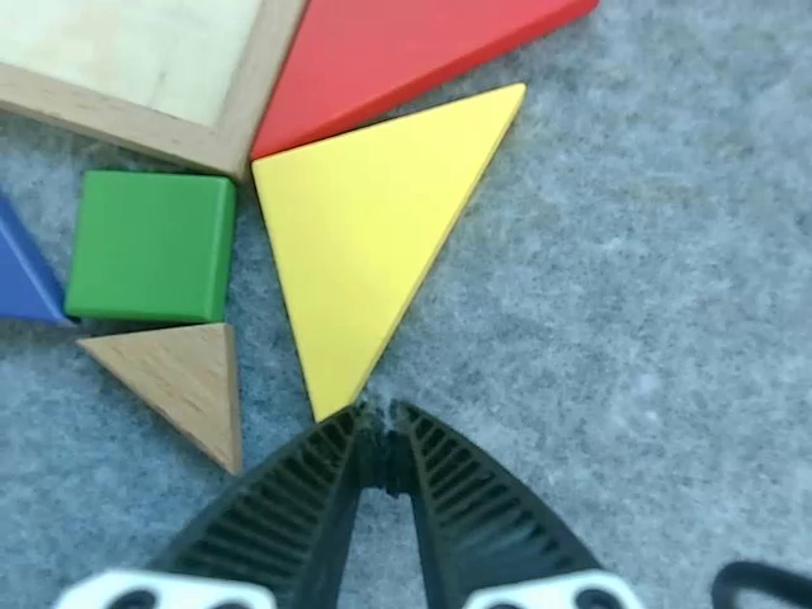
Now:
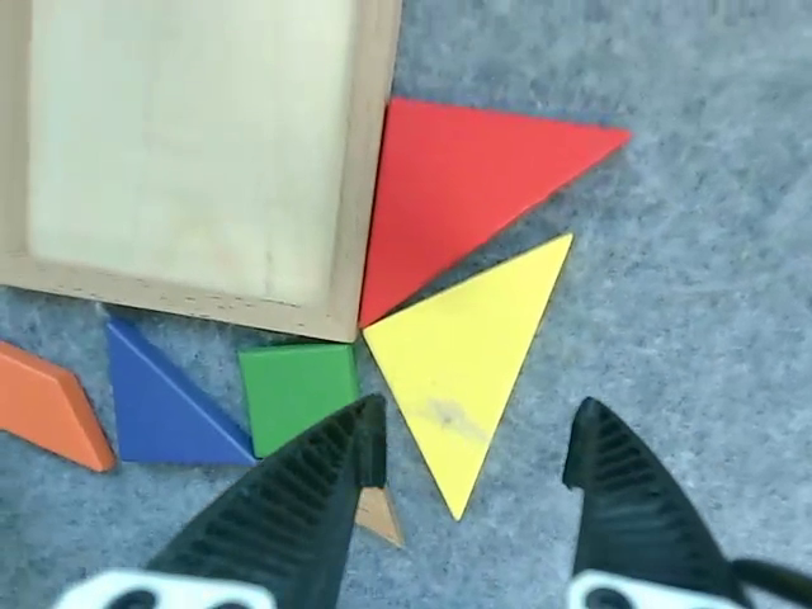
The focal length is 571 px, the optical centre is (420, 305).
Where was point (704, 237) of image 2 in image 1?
[677, 128]
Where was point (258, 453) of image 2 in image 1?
[69, 310]
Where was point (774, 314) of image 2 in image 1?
[757, 228]
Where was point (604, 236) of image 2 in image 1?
[562, 110]
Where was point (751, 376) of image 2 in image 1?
[731, 301]
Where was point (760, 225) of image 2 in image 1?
[740, 122]
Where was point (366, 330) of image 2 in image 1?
[256, 163]
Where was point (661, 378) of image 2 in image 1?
[619, 290]
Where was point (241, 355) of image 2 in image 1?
[86, 178]
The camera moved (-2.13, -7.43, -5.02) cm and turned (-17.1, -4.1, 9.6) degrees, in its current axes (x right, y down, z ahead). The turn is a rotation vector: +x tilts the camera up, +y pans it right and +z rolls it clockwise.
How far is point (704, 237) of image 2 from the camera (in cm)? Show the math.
In image 1: (677, 128)
Lens distortion: small
With the camera's turn undone = (677, 128) rotated by (17.1, 4.1, -9.6) degrees = (721, -153)
Disparity in y = -153 - 237 = -390 px
Pixels from centre = -153 - 305 = -458 px
Depth = (focal length × move down - pixels from centre × move ahead) / disparity = (571 × (-7.43) - (-458) × (-5.02)) / (-390) = (-4242.53 - 2299.16) / (-390) = -6541.69 / (-390) = 16.8 cm
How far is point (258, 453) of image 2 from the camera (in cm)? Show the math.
In image 1: (69, 310)
Lens distortion: small
With the camera's turn undone = (69, 310) rotated by (17.1, 4.1, -9.6) degrees = (106, 195)
Disparity in y = 195 - 453 = -258 px
Pixels from centre = 195 - 305 = -110 px
Depth = (focal length × move down - pixels from centre × move ahead) / disparity = (571 × (-7.43) - (-110) × (-5.02)) / (-258) = (-4242.53 - 552.2) / (-258) = -4794.73 / (-258) = 18.6 cm
